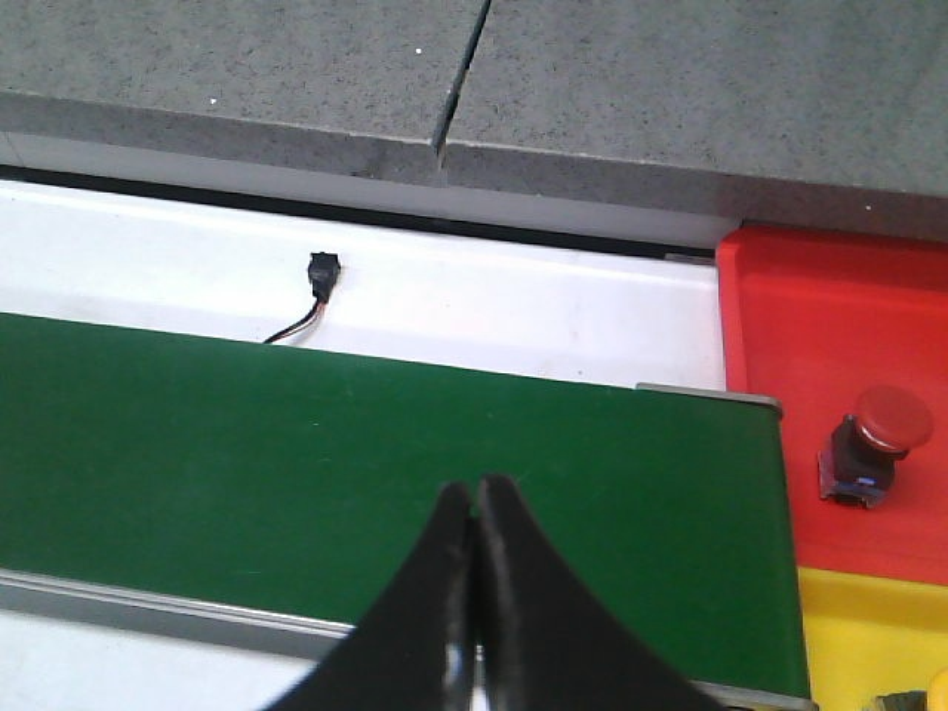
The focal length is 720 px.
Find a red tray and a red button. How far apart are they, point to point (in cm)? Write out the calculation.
Red tray: pixel (831, 314), depth ≈ 50.4 cm
Red button: pixel (896, 421), depth ≈ 37.2 cm
Gap across the image ≈ 6.6 cm
Depth gap = 50.4 - 37.2 = 13.2 cm
Total distance = sqrt(gap across the image^2 + depth gap^2) = sqrt(6.6^2 + 13.2^2) = 14.8 cm
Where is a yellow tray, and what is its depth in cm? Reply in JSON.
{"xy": [877, 630], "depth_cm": 37.5}
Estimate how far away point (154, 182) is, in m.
0.60
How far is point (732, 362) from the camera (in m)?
0.46
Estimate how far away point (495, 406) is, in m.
0.39
